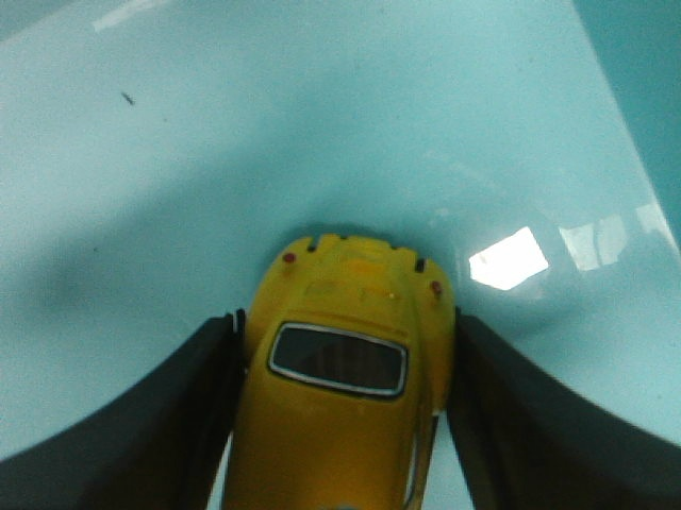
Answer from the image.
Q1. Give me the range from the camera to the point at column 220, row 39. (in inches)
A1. 5.2 in

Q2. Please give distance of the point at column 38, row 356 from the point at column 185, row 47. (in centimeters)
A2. 9.1 cm

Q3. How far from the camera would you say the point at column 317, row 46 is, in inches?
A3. 5.2 in

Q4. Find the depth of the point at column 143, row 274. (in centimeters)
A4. 13.8 cm

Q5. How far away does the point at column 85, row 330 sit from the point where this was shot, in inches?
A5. 5.5 in

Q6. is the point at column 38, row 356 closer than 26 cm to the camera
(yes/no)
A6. yes

